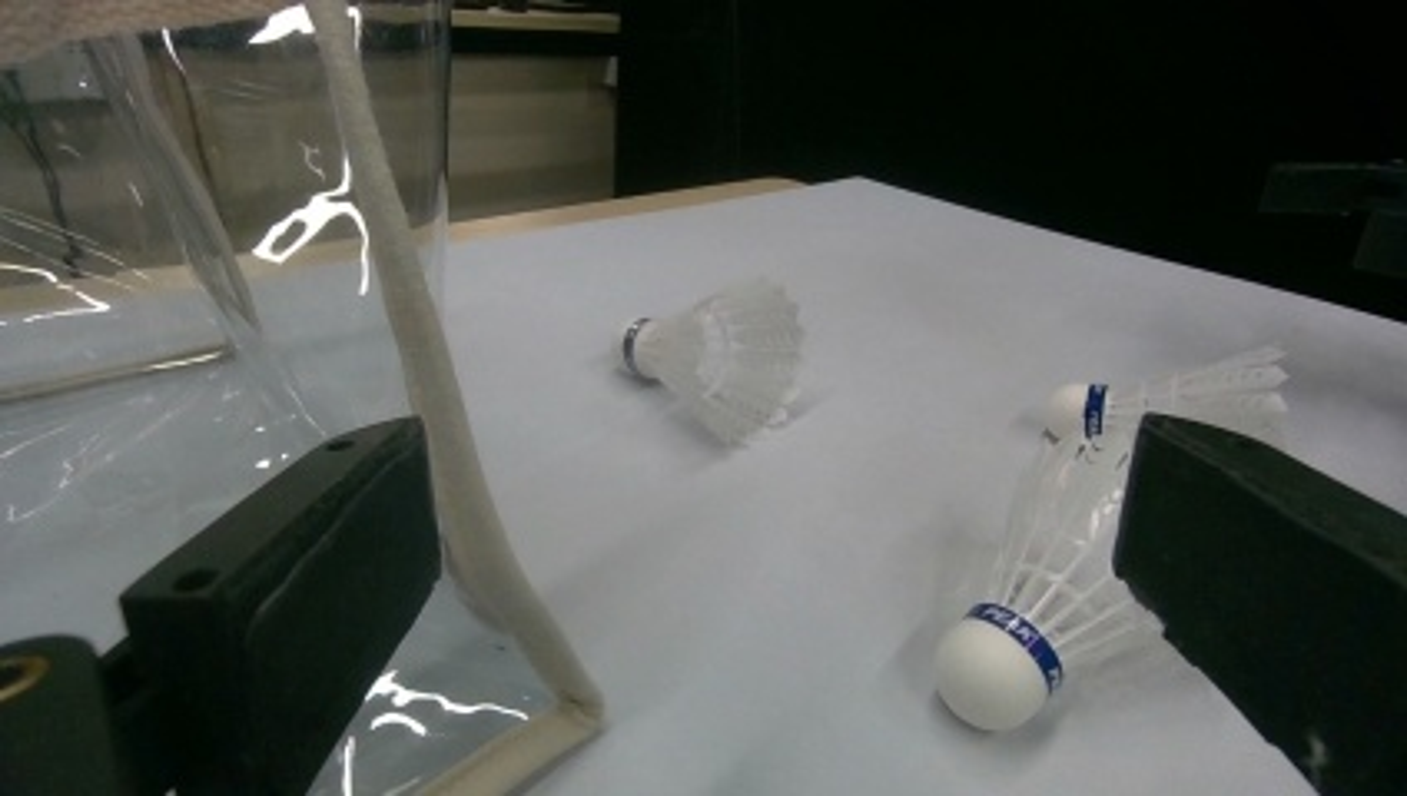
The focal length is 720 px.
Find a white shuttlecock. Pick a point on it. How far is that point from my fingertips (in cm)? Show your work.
Where the fingertips would meet: at (765, 446), depth ≈ 11.4 cm
White shuttlecock: at (721, 353), depth ≈ 26.2 cm
Forward = object depth - fingertip depth = 26.2 - 11.4 = 14.8 cm
Right of the fingertips ≈ -0.3 cm
Down from the fingertips ≈ -2.4 cm
Total distance = sqrt(forward^2 + right^2 + down^2) = sqrt(14.8^2 + (-0.3)^2 + (-2.4)^2) = 15.0 cm
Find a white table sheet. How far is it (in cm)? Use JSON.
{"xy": [754, 572], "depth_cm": 22.0}
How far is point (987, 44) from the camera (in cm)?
85.4
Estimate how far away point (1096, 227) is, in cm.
81.3
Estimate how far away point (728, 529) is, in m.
0.236
